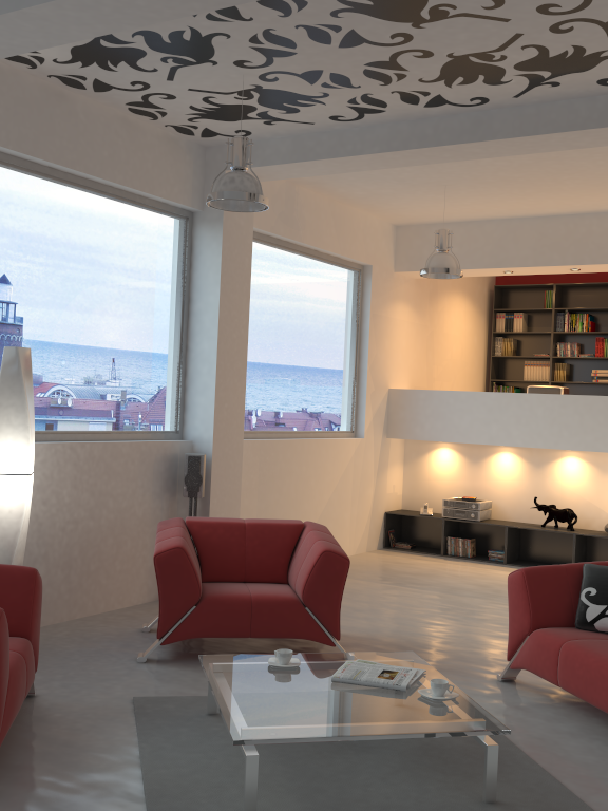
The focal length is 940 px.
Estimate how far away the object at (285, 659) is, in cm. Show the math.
Edges: (267, 660), (300, 662)
Real span ≈ 15.2 cm
Span in the image = √((300 − 267)² + (662 − 660)²) = 33 px
Distance = focal length × real span / span in the image = 940 × 15.2 / 33 = 433.0 cm
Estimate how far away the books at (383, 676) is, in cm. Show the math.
Edges: (337, 669), (416, 680)
Real span ≈ 36.1 cm
Span in the image = √((416 − 337)² + (680 − 669)²) = 80 px
Distance = focal length × real span / span in the image = 940 × 36.1 / 80 = 424.2 cm
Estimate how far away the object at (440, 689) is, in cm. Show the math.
Edges: (419, 694), (457, 694)
Real span ≈ 16.2 cm
Span in the image = 457 − 419 = 38 px
Distance = focal length × real span / span in the image = 940 × 16.2 / 38 = 400.7 cm
